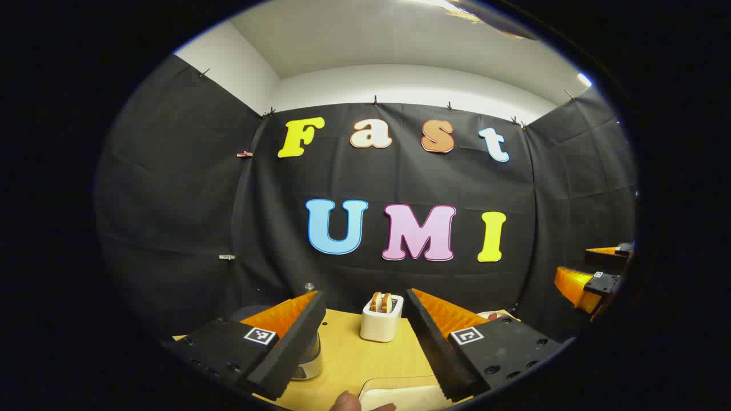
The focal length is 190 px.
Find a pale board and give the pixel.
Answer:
(400, 395)

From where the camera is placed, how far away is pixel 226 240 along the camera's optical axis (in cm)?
85.8

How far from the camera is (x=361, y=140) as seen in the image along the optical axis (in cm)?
100.6

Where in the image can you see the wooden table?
(348, 359)

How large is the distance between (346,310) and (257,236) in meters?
0.720

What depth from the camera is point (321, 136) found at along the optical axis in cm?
104.9

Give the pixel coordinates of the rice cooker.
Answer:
(310, 355)

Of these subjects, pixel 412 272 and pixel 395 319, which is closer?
pixel 395 319

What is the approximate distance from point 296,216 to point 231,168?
595mm

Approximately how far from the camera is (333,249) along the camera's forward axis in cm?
92.6

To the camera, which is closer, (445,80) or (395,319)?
(395,319)

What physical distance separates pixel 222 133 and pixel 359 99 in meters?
0.971

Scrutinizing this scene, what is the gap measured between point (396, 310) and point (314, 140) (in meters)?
1.113

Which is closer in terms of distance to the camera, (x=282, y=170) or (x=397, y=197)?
(x=397, y=197)

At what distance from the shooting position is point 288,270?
92.4 centimetres

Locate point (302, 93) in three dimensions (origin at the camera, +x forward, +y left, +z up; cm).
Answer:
(119.1, 57.1, 110.3)

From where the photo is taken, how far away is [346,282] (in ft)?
2.918

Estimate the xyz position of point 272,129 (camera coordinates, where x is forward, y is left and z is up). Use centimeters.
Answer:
(111.0, 72.5, 66.6)

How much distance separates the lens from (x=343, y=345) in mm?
497

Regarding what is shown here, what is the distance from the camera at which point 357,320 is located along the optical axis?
28.64 inches
